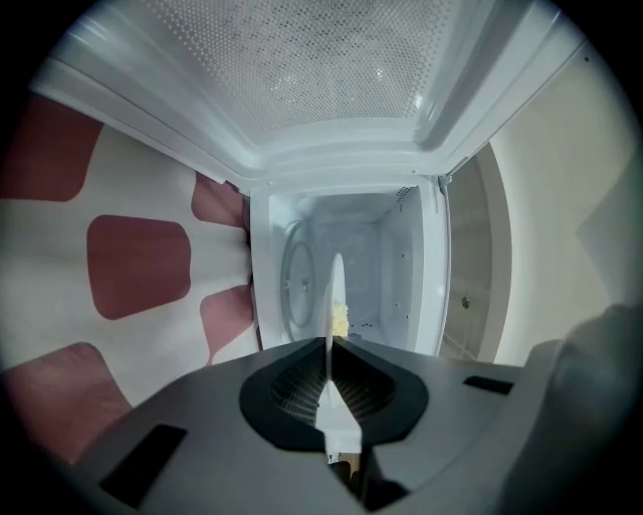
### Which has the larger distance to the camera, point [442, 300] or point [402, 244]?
point [402, 244]

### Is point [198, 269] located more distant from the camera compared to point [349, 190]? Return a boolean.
false

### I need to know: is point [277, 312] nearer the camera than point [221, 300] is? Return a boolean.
false

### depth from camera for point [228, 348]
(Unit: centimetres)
roughly 14.9 cm

